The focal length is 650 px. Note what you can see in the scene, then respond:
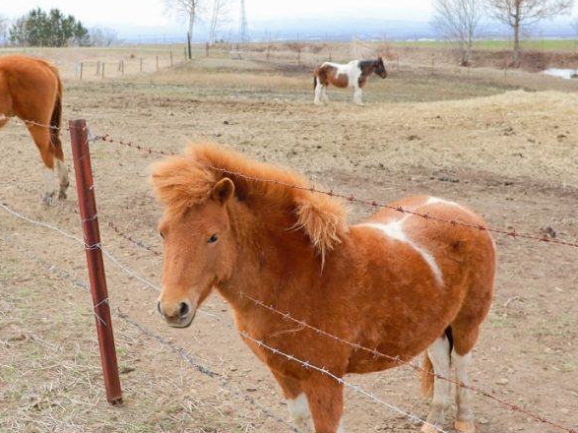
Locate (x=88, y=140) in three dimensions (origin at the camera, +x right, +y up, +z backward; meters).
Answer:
(-1.14, 0.43, -3.69)

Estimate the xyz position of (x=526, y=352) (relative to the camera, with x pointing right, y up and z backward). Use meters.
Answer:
(1.74, -1.00, -4.79)

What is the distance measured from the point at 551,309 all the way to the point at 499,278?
69 cm

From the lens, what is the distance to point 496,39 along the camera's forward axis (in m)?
73.8

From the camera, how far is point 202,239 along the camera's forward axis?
271 centimetres

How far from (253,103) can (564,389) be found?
14.3 m

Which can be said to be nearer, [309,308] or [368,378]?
[309,308]

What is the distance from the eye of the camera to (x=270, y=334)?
2944 millimetres

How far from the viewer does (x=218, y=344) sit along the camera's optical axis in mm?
4890

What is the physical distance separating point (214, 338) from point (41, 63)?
17.3ft

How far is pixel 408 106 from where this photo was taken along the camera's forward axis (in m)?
17.3

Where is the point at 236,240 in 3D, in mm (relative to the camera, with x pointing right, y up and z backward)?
(-231, -107, -2887)

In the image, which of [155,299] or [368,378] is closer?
[368,378]

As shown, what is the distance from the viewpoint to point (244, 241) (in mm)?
2914

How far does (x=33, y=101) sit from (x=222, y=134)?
16.1 ft

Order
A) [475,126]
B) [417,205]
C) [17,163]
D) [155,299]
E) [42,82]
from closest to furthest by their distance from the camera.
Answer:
[417,205] → [155,299] → [42,82] → [17,163] → [475,126]

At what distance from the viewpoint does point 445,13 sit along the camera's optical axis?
177 ft

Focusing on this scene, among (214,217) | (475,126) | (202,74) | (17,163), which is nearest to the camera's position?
(214,217)

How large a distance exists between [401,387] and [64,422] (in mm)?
2160

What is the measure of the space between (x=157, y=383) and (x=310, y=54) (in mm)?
45760

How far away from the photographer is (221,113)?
51.6 ft

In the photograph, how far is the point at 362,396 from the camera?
420cm

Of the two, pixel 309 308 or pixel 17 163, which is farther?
pixel 17 163
